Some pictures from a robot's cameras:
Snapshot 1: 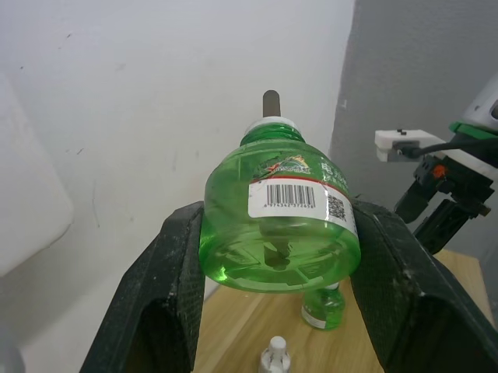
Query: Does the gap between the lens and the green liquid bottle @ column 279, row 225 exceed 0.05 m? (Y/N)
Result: Y.
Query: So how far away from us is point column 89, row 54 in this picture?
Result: It's roughly 0.209 m from the lens.
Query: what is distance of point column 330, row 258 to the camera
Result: 0.078 m from the camera.
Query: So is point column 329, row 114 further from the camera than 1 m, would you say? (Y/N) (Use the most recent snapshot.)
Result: N.
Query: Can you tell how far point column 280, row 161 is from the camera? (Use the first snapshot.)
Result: Maybe 0.081 m.
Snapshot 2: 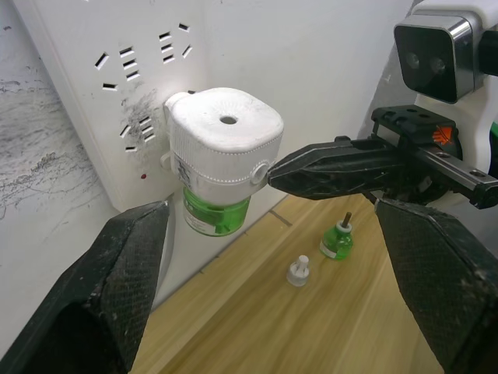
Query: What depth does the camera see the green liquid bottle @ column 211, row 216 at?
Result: It's 0.172 m away.
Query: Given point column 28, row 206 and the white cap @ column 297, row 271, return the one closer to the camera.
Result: Point column 28, row 206 is nearer the lens.
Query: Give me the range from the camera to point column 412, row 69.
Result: The depth is 0.159 m.
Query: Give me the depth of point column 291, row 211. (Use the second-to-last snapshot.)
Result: Roughly 0.070 m.
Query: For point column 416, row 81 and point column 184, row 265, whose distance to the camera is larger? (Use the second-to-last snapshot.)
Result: The more distant is point column 416, row 81.
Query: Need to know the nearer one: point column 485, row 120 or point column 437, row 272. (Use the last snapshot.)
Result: Point column 437, row 272 is closest.
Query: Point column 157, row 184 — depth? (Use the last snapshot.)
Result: Somewhere near 0.197 m.
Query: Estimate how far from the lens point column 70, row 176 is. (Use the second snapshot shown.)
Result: Around 0.179 m.
